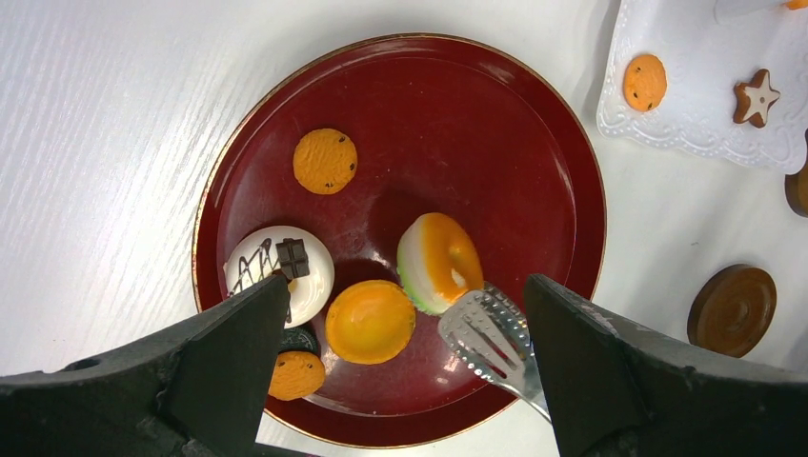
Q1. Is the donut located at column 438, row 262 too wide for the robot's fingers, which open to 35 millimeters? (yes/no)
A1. Yes

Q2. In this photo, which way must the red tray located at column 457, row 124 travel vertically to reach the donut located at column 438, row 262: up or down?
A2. Down

